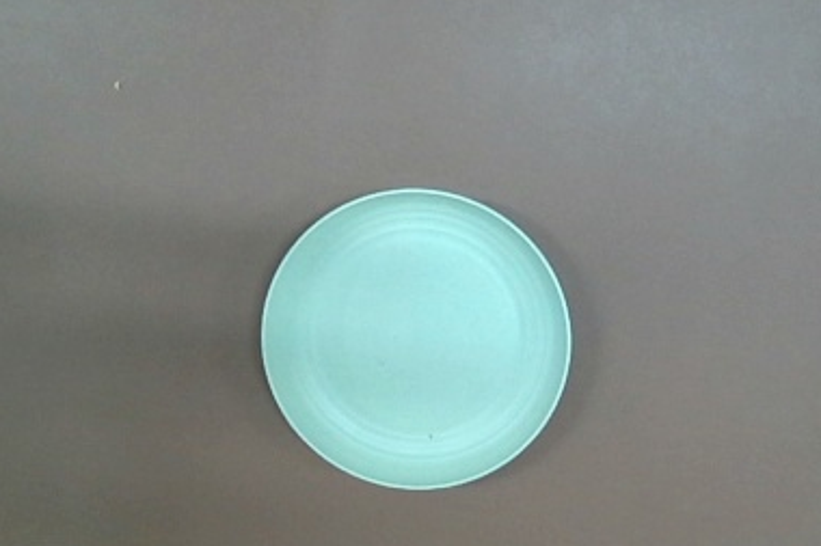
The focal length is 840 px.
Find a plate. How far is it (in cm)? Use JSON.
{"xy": [415, 311], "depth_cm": 61.8}
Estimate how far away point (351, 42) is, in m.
0.59
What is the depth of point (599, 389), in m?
0.64
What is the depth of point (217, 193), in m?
0.61
